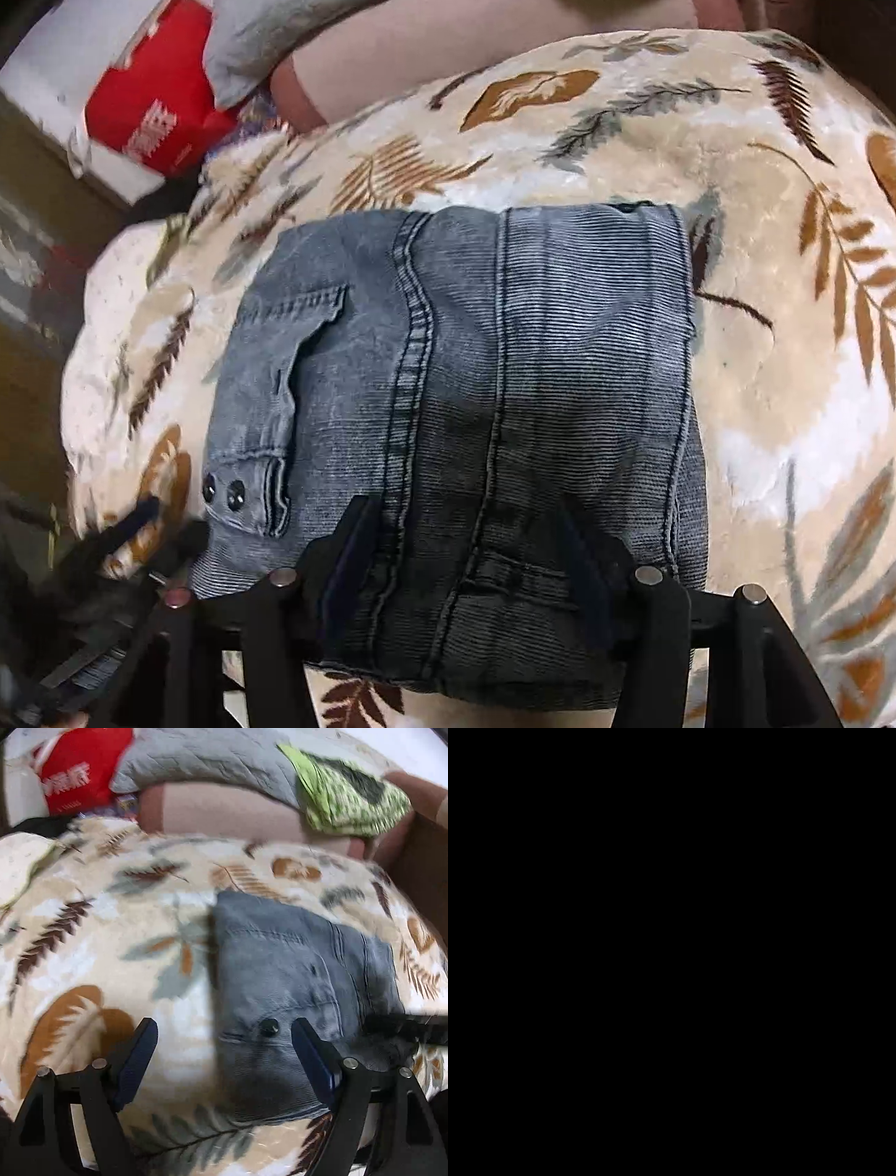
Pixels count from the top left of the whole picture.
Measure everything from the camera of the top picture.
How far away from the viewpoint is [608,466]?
0.101m

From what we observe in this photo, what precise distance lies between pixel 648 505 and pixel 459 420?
6.4cm

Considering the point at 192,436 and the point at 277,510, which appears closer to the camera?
the point at 277,510

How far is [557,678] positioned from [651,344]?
0.105 metres

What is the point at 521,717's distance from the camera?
95mm

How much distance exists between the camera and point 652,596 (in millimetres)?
57

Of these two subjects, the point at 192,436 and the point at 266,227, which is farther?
the point at 266,227

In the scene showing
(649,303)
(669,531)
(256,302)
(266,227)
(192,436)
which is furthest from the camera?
(266,227)

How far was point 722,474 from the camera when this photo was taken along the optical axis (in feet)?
0.346

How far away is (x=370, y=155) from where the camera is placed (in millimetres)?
347

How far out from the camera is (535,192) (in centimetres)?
20.2

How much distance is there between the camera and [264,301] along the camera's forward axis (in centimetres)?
18.4

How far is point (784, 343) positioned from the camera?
11.1 centimetres

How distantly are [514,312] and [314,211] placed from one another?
0.923 feet

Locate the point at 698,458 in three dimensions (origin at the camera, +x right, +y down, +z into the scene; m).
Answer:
(0.081, 0.029, 0.101)

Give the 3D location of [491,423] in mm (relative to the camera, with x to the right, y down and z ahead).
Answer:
(14, 18, 116)

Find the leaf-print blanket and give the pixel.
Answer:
[793,369]

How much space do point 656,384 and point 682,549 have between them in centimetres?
5.2
